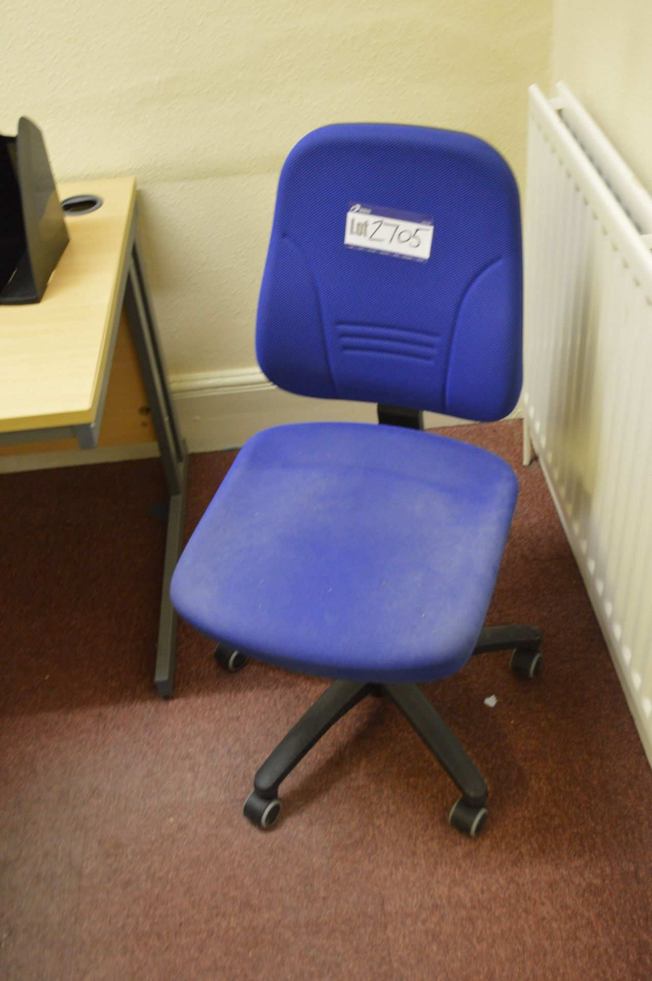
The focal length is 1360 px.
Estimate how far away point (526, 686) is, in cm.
206.2
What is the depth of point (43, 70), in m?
2.12
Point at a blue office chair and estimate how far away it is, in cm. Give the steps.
Location: (392, 487)
Edge pixels: (270, 825), (412, 129)
Apparent size = √((412 − 270)² + (825 − 129)²) = 710 px
Real size ≈ 92.8 cm
Distance = focal length × real size ÷ apparent size = 1360 × 92.8 ÷ 710 = 177.8 cm
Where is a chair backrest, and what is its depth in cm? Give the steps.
Location: (394, 271)
Edge pixels: (359, 123), (430, 409)
Apparent size = √((430 − 359)² + (409 − 123)²) = 295 px
Real size ≈ 38.6 cm
Distance = focal length × real size ÷ apparent size = 1360 × 38.6 ÷ 295 = 178.0 cm
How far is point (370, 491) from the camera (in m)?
1.82
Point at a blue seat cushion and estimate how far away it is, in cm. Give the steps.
Location: (351, 550)
Edge pixels: (174, 576), (507, 529)
Apparent size = √((507 − 174)² + (576 − 529)²) = 336 px
Real size ≈ 42.9 cm
Distance = focal length × real size ÷ apparent size = 1360 × 42.9 ÷ 336 = 173.6 cm
